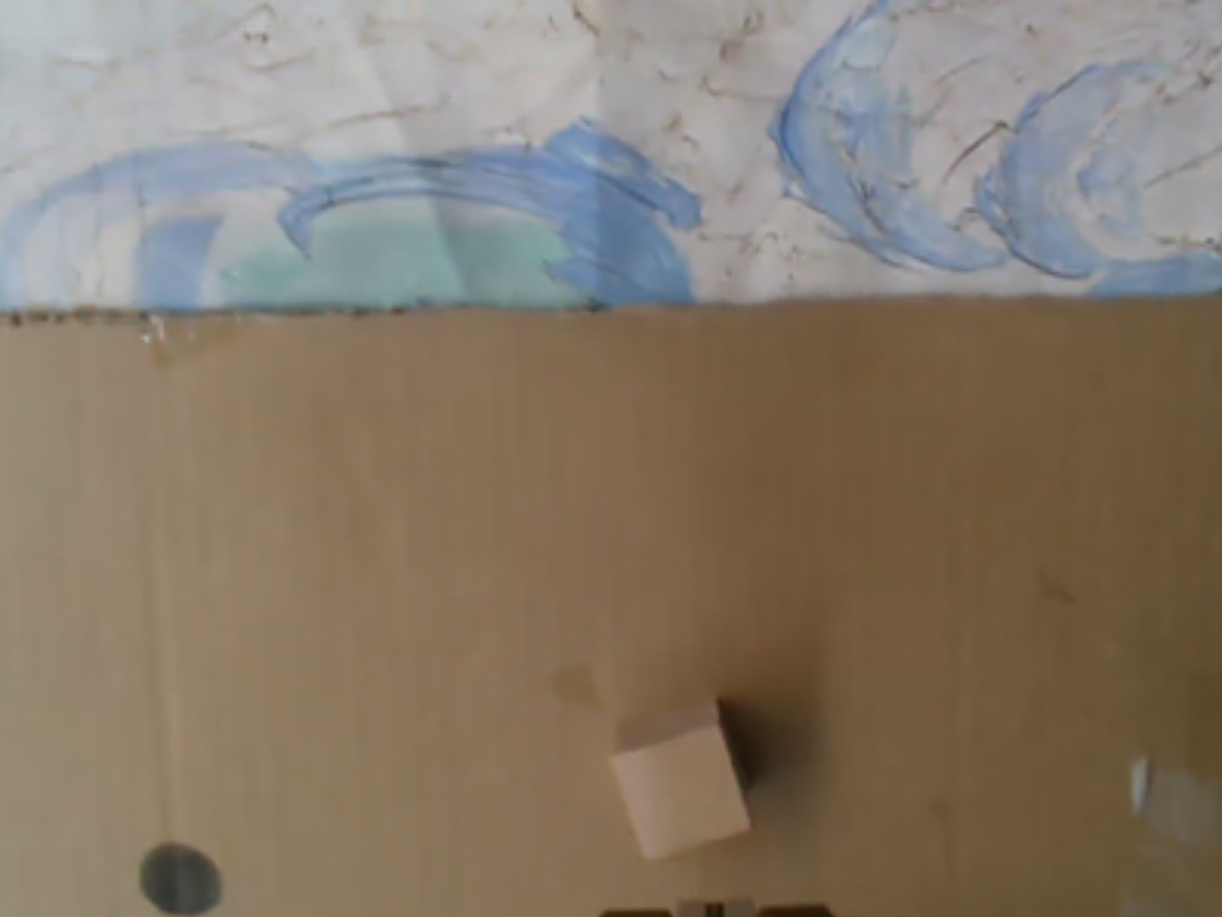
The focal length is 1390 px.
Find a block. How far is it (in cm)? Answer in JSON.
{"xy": [674, 754], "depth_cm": 36.5}
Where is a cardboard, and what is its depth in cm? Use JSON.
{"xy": [242, 588], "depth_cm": 38.1}
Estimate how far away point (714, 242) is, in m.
0.380
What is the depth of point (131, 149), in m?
0.369
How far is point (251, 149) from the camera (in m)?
0.370
